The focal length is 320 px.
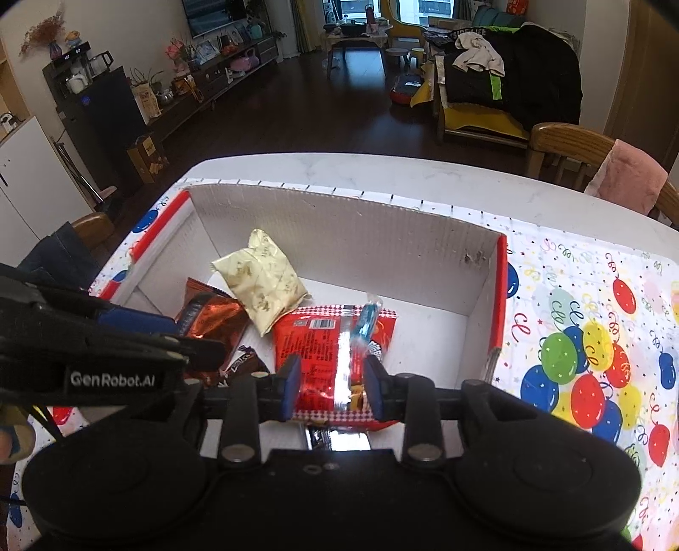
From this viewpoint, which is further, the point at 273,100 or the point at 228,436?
the point at 273,100

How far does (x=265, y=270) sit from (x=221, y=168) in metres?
0.323

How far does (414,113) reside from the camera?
2031 millimetres

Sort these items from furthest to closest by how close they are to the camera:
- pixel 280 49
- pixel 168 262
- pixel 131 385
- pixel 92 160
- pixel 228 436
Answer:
pixel 280 49 > pixel 92 160 > pixel 168 262 > pixel 131 385 > pixel 228 436

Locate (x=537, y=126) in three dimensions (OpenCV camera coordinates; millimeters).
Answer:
(411, -326, 477)

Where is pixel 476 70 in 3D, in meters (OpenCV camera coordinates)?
(0.727, -1.106, 1.200)

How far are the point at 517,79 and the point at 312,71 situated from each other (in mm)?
2573

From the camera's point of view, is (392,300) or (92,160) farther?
(92,160)

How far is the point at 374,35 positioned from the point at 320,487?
11.113 ft

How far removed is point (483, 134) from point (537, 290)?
5.635ft

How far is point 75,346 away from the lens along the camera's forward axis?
0.228 feet

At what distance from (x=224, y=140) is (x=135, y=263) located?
2.294m

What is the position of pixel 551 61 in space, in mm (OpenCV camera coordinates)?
(1127, -1173, 1005)

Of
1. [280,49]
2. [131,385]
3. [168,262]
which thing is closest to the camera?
[131,385]

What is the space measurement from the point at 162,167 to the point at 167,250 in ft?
7.195

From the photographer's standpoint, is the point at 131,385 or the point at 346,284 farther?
the point at 346,284

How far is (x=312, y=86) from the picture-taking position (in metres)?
2.618

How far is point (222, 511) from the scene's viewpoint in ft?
0.133

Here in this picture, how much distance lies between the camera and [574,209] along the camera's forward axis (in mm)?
340

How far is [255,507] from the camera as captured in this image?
1.66 inches

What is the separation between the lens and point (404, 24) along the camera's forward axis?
114.85 inches

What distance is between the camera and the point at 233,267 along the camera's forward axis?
0.248 metres

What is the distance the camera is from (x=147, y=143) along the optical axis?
69.88 inches
